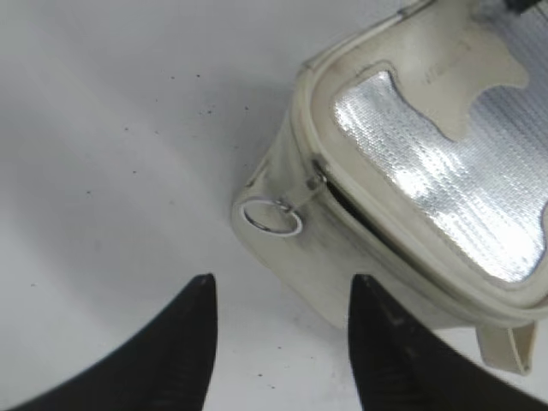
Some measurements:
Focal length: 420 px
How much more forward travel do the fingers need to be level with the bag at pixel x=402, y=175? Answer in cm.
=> 8.1
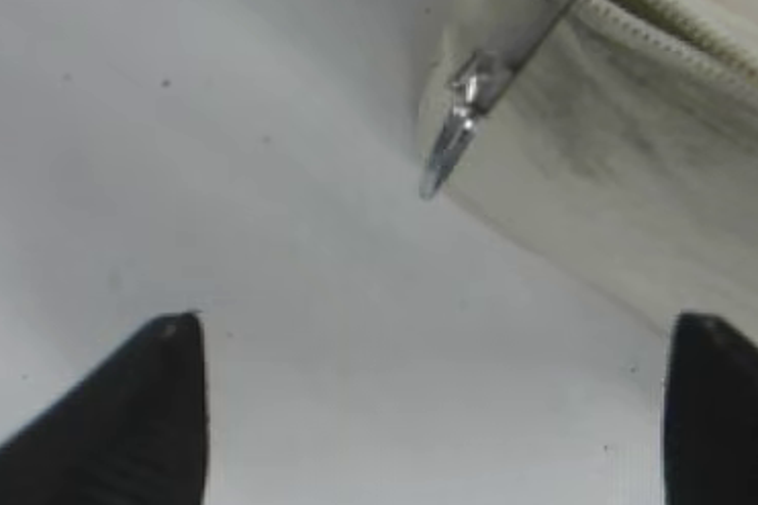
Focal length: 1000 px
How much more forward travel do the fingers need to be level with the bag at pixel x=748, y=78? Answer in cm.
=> 4.5
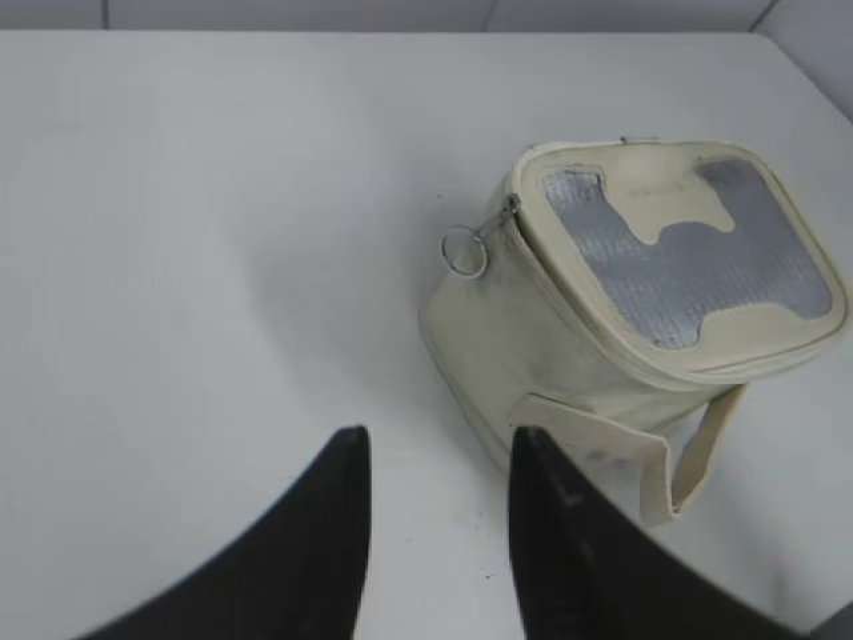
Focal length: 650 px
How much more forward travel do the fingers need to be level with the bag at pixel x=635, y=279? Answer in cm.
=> 20.7
